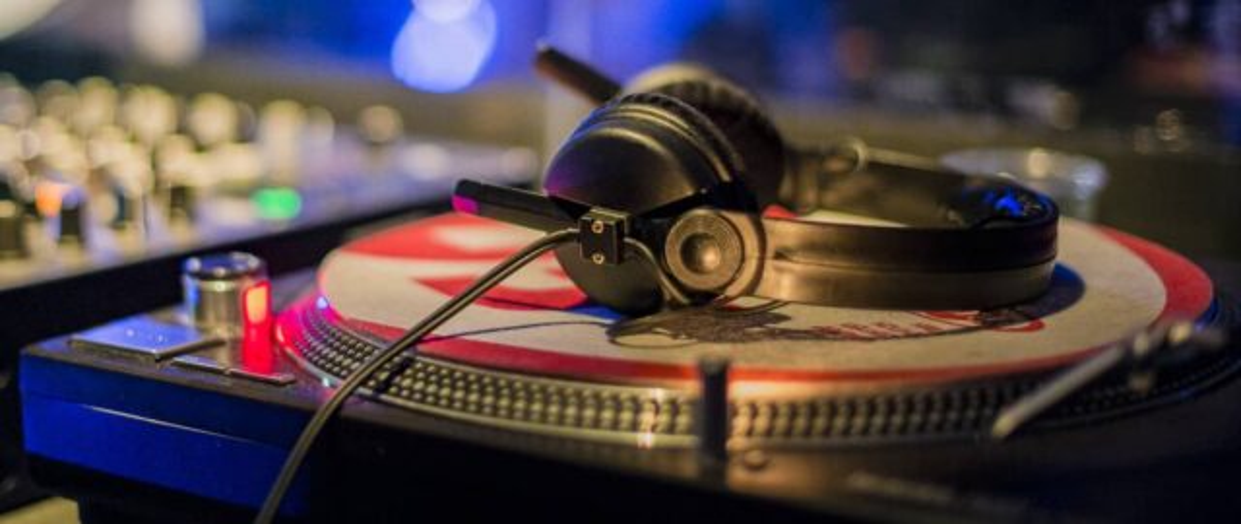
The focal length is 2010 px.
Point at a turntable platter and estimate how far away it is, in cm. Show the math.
Pixel: (766, 346)
Endpoints: (278, 338), (1232, 354)
Apparent span = sqrt((1232 - 278)^2 + (354 - 338)^2) = 954 px
Physical span: about 30.3 cm
Depth = focal length * physical span / apparent span = 2010 * 30.3 / 954 = 63.8 cm
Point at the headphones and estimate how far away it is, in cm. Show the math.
Pixel: (739, 169)
Endpoints: (466, 181), (1053, 257)
Apparent span = sqrt((1053 - 466)^2 + (257 - 181)^2) = 592 px
Physical span: about 19.4 cm
Depth = focal length * physical span / apparent span = 2010 * 19.4 / 592 = 65.9 cm
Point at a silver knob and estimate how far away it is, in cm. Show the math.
Pixel: (225, 292)
Endpoints: (181, 280), (270, 305)
Apparent span = sqrt((270 - 181)^2 + (305 - 280)^2) = 92 px
Physical span: about 3.3 cm
Depth = focal length * physical span / apparent span = 2010 * 3.3 / 92 = 72.1 cm
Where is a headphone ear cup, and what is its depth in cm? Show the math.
Pixel: (642, 183)
Endpoints: (586, 294), (681, 101)
Apparent span = sqrt((681 - 586)^2 + (294 - 101)^2) = 215 px
Physical span: about 6.9 cm
Depth = focal length * physical span / apparent span = 2010 * 6.9 / 215 = 64.5 cm
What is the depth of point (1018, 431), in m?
0.592
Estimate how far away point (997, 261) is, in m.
0.660
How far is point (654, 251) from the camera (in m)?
0.652
